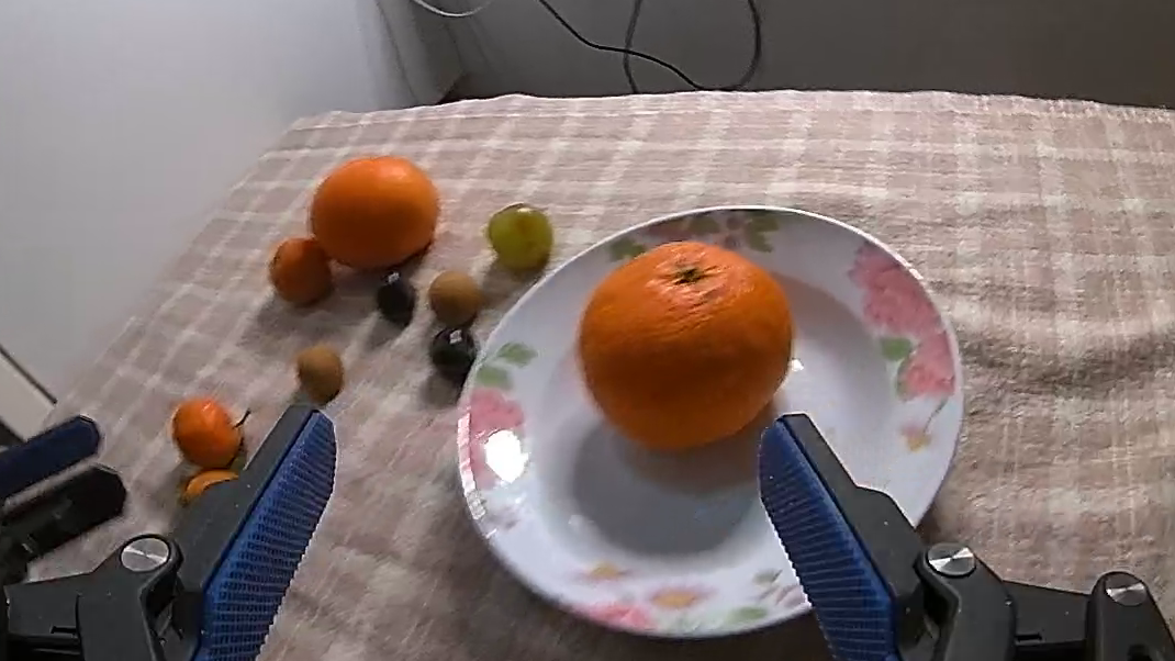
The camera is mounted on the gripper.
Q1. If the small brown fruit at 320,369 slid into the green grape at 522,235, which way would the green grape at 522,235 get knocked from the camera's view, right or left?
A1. Right

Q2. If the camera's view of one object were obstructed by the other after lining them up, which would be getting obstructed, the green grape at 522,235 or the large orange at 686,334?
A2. The green grape

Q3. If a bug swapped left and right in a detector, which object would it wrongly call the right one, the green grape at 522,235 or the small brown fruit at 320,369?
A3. The small brown fruit

